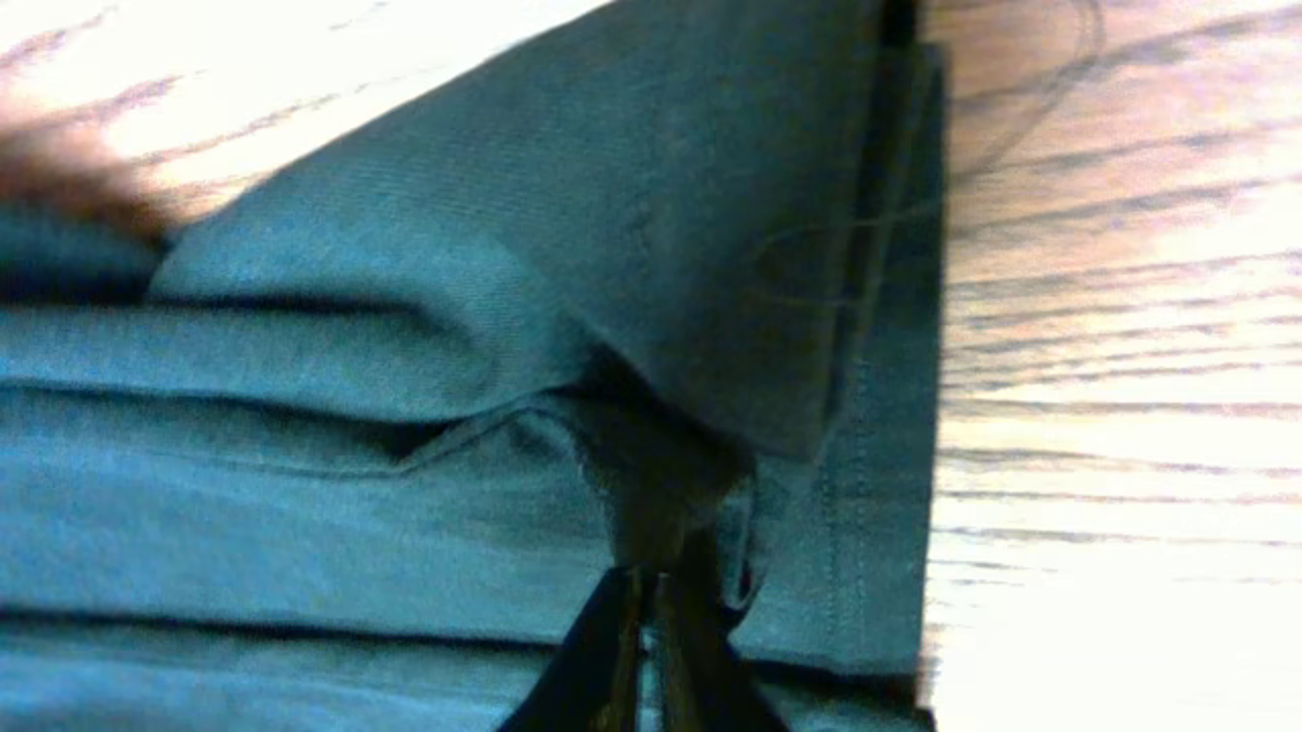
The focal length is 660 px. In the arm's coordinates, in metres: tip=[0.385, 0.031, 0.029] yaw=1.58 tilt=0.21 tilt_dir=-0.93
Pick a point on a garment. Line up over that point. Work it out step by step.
Garment: at (499, 336)
Where the gripper would land: (677, 451)
Gap right in the picture ≈ -0.029 m
Gap up in the picture ≈ 0.027 m
Picture right, in the arm's axes = (cos(yaw), sin(yaw)) = (cos(1.58), sin(1.58)) = (-0.009, 1.000)
Picture up, in the arm's axes = (-sin(yaw), cos(yaw)) = (-1.000, -0.009)
Move = gap right · picture right + gap up · picture up = -0.029 · (-0.009, 1.000) + 0.027 · (-1.000, -0.009) = (-0.027, -0.029) m
New position = tip + move = (0.385, 0.031) + (-0.027, -0.029) = (0.358, 0.002) m
Length of the move = √((-0.027)² + (-0.029)²) = 0.040 m
Lined up before moving (within 0.02 m)? 0.040 ≥ 0.02, so no
